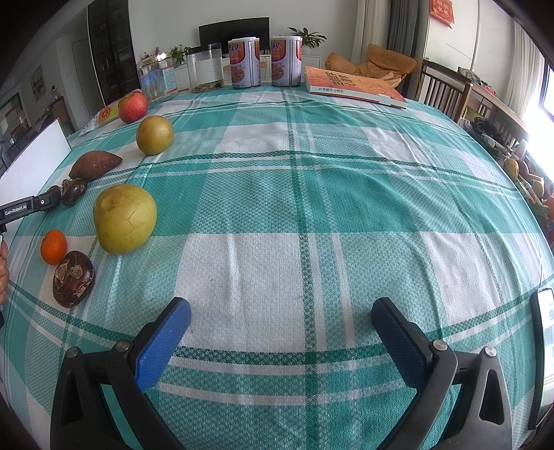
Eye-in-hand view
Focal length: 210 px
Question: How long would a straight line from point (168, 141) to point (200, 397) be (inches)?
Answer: 9.8 in.

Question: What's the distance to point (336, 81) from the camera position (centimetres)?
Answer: 33.2 cm.

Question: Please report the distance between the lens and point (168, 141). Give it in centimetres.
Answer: 20.7 cm.

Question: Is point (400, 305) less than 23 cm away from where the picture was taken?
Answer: Yes.

